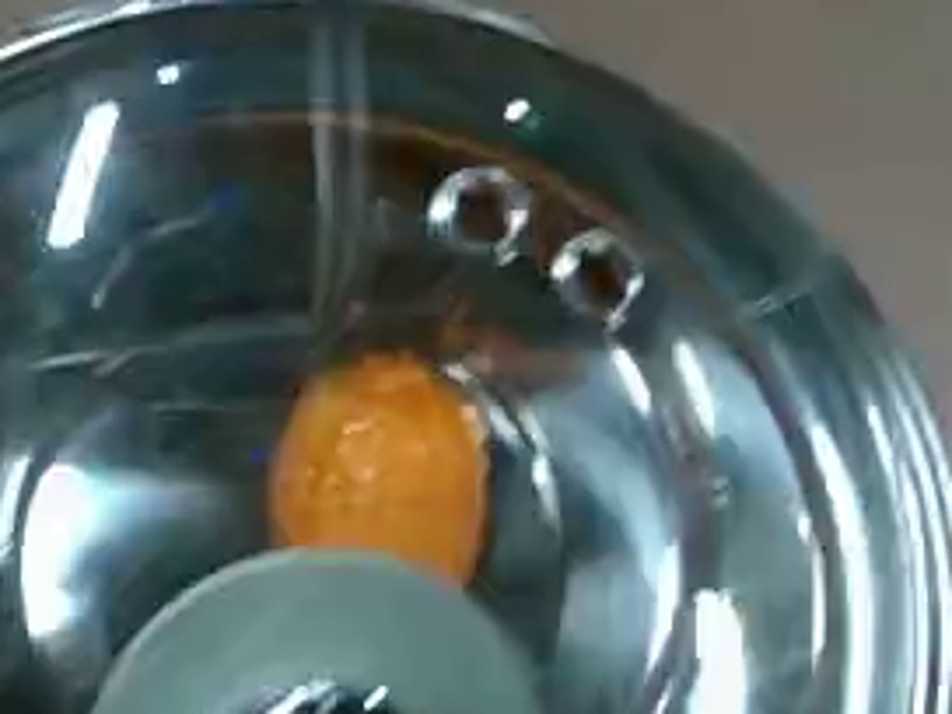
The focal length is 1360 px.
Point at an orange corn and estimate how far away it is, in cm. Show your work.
Location: (376, 463)
Endpoints: (282, 434), (487, 481)
Apparent span = sqrt((487 - 282)^2 + (481 - 434)^2) = 210 px
Real span: about 4.5 cm
Depth = focal length * real span / apparent span = 1360 * 4.5 / 210 = 29.1 cm
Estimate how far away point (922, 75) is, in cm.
36.9
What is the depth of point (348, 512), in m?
0.283
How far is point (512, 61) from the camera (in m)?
0.243
